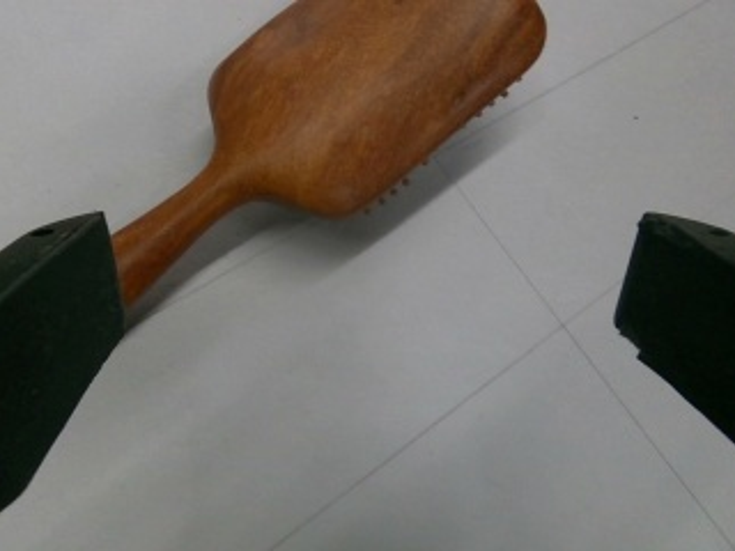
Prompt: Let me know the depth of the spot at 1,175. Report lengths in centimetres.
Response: Roughly 18.9 cm.

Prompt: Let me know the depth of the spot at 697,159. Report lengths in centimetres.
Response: Roughly 25.4 cm.

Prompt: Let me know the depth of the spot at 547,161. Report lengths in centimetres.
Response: Roughly 23.8 cm.

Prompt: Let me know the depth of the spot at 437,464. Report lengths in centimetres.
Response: Roughly 18.7 cm.

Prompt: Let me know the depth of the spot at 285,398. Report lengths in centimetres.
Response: Roughly 18.4 cm.

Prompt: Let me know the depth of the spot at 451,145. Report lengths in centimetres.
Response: Roughly 23.1 cm.

